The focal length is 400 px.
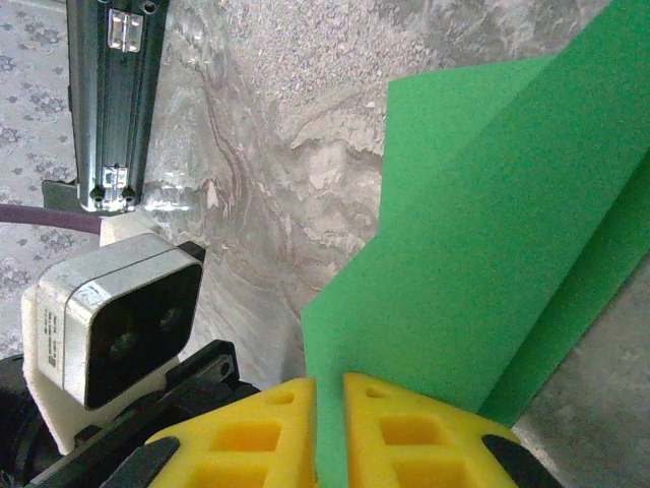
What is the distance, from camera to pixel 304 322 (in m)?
0.102

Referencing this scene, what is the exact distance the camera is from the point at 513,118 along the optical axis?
68 mm

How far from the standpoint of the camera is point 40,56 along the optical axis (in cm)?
64.7

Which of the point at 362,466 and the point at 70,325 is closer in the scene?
the point at 362,466

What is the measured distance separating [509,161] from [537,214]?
0.034 feet

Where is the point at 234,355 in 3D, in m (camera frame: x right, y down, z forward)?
(-0.045, 0.055, 0.195)

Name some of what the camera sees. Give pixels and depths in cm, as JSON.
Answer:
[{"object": "paper", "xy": [477, 234], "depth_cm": 7.1}]

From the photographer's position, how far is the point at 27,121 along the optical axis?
2.089 ft

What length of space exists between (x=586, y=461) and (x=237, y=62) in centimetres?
21.6

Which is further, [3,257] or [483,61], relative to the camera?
[3,257]

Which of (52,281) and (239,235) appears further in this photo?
(239,235)

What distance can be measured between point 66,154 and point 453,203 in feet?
2.508

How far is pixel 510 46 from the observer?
0.084 metres

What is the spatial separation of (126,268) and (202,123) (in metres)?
0.176

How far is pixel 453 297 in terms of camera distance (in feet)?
0.244

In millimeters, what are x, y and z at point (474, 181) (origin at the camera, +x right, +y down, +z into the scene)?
(27, -11, 72)

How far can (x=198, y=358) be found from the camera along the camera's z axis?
18.0 centimetres

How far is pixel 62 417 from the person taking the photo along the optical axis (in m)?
0.132
